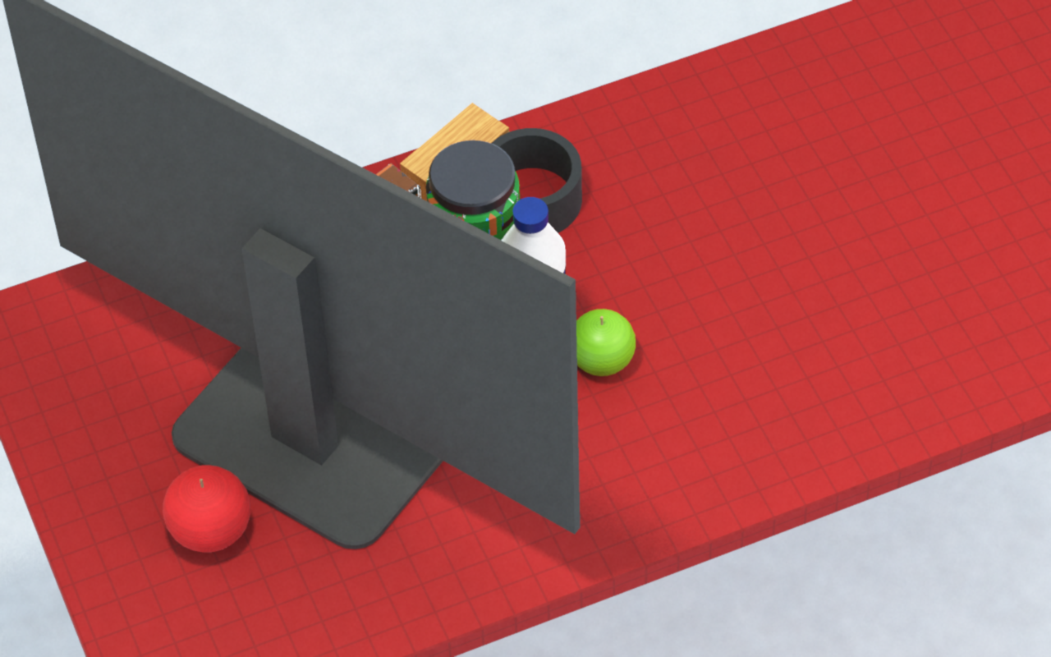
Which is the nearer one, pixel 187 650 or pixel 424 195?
pixel 187 650

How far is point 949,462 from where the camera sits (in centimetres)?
274.5

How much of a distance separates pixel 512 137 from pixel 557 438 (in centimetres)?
47.7

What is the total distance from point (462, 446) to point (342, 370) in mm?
124

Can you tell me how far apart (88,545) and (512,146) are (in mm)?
550

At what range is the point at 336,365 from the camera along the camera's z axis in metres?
2.63

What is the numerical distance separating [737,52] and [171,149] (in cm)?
69.3

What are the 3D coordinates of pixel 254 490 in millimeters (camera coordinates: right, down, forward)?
(-236, 141, 2713)

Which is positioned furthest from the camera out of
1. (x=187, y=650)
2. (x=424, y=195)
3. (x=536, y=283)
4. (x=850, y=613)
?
(x=850, y=613)

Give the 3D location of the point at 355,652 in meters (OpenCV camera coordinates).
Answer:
(-0.143, 0.272, 2.625)

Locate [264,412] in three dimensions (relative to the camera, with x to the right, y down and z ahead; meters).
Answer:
(-0.230, 0.074, 2.761)

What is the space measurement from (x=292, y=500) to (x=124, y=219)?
0.28m

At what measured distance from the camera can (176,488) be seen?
2.65 meters

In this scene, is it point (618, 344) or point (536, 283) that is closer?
point (536, 283)

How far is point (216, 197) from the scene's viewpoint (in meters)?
2.55

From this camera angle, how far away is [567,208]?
286.7cm

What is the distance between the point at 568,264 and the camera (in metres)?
2.86

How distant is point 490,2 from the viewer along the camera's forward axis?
13.283 ft

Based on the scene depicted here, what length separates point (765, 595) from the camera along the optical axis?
3.51 m

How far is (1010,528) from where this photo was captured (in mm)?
3552

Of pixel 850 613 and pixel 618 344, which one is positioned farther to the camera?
pixel 850 613

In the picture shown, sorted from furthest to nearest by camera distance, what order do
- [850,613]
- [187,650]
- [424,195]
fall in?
[850,613]
[424,195]
[187,650]

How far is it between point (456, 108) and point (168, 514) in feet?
4.53
